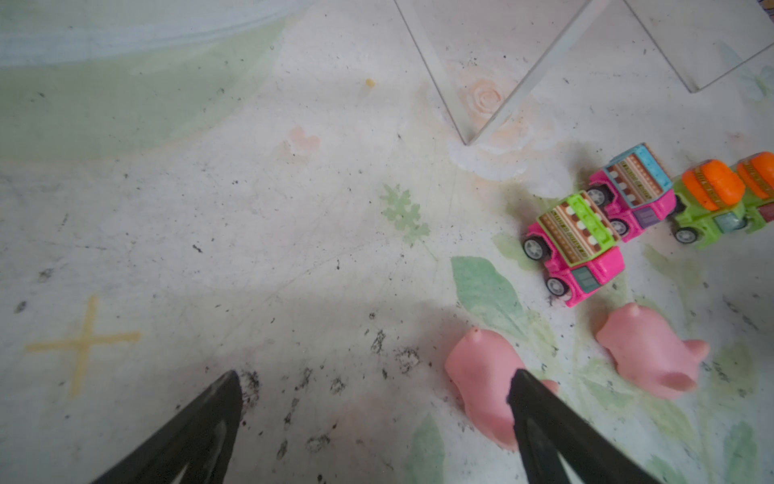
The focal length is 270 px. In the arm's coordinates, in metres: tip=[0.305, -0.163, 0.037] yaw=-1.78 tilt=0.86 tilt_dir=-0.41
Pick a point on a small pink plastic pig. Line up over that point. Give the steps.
Small pink plastic pig: at (657, 360)
Where the gripper would land: (361, 381)
Error right in the image ≈ 0.143 m
Error up in the image ≈ 0.007 m
Image right, in the arm's axes = (cos(yaw), sin(yaw)) = (cos(-1.78), sin(-1.78)) = (-0.208, -0.978)
Image up, in the arm's axes = (-sin(yaw), cos(yaw)) = (0.978, -0.208)
Move = error right · image right + error up · image up = 0.143 · (-0.208, -0.978) + 0.007 · (0.978, -0.208) = (-0.023, -0.141) m
Target = tip + move = (0.305, -0.163) + (-0.023, -0.141) = (0.282, -0.304) m
Distance to move = √((-0.023)² + (-0.141)²) = 0.143 m
Already lined up (within 0.02 m)? 0.143 ≥ 0.02, so no
